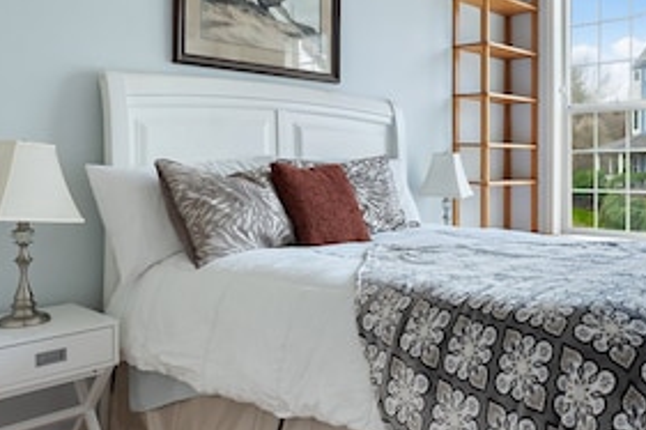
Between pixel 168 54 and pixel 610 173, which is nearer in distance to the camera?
pixel 168 54

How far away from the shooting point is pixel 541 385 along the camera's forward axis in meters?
1.29

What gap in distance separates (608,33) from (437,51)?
118 centimetres

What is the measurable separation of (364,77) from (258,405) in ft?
7.35

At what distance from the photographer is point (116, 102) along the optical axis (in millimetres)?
2764

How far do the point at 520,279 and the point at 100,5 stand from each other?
2074 mm

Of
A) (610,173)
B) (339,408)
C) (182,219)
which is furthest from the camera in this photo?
(610,173)

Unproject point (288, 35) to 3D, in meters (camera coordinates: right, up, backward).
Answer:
(-0.16, 0.92, -3.40)

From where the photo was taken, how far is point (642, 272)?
1.64m

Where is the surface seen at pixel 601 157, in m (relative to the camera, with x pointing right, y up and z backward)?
(1.89, 0.38, -4.20)

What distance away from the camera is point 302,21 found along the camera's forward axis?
345 cm

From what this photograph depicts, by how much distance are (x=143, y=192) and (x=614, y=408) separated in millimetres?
1905

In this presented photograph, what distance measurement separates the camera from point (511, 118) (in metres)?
4.66

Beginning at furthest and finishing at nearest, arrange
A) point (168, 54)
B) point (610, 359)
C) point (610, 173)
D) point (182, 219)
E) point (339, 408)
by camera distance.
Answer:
point (610, 173)
point (168, 54)
point (182, 219)
point (339, 408)
point (610, 359)

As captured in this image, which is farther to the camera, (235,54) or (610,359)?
(235,54)

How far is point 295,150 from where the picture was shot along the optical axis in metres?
3.37

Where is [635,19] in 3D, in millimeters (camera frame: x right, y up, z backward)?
(2041, 1274, -3919)

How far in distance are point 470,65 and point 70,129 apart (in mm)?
2690

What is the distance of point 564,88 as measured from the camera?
14.4 feet

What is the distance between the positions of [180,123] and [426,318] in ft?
5.74

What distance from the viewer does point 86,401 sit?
8.34ft

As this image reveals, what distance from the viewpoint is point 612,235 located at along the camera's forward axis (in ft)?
13.6

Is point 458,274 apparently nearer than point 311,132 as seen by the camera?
Yes
